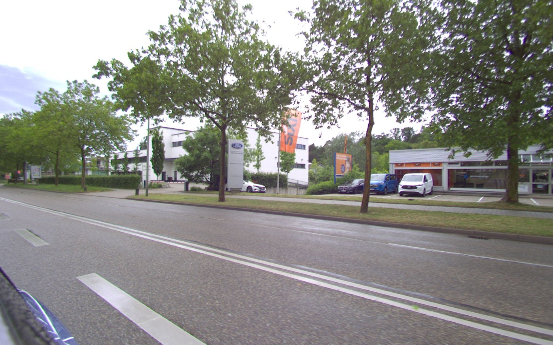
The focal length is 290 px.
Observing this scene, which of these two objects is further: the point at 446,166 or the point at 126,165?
the point at 126,165

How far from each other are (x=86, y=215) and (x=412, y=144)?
255ft

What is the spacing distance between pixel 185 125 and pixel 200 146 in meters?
8.01

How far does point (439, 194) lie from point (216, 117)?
2167 cm

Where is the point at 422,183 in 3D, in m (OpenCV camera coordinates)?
(12.45, 0.97, 23.86)

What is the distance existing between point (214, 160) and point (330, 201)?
1397 centimetres

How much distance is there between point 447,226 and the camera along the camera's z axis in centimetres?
922

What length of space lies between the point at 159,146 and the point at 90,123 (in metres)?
8.55

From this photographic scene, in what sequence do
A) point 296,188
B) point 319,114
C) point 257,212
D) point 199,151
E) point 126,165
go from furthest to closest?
point 126,165 → point 296,188 → point 199,151 → point 319,114 → point 257,212

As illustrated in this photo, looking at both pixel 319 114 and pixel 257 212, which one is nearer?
pixel 257 212

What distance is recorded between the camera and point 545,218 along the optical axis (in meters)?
10.2

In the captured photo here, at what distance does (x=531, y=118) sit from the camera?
1063cm

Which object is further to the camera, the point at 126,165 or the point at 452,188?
the point at 126,165

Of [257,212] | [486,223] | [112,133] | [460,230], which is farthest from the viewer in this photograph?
[112,133]

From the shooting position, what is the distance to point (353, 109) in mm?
13506

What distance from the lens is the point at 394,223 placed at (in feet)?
32.7

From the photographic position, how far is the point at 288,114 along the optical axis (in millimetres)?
16023

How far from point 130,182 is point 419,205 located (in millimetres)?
32327

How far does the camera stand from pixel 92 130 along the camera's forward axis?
34.0 metres

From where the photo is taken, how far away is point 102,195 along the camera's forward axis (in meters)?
27.8

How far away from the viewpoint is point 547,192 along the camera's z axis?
23297 mm

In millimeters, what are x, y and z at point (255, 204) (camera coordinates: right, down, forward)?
(-924, 1789, 16021)

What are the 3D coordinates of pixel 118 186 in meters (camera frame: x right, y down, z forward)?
(-20.07, 1.85, 37.54)
